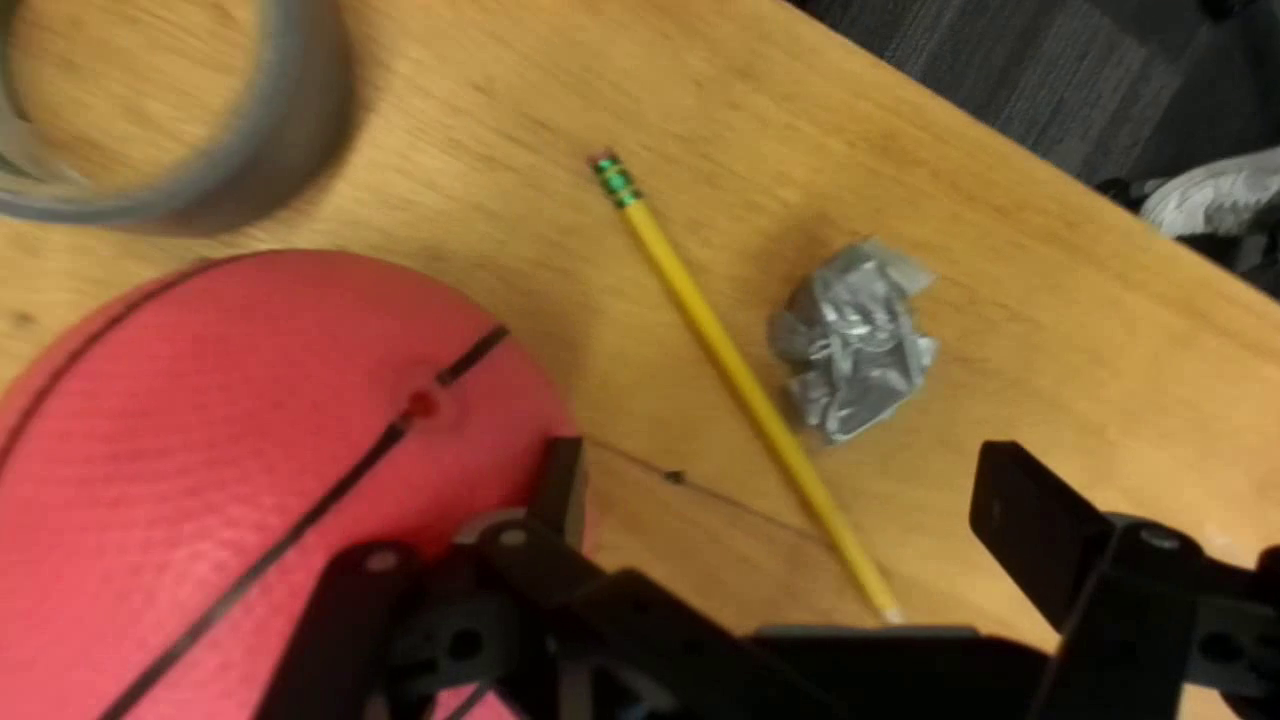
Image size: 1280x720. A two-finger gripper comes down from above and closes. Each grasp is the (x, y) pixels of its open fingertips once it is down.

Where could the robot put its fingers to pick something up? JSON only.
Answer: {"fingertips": [[786, 233], [911, 419]]}

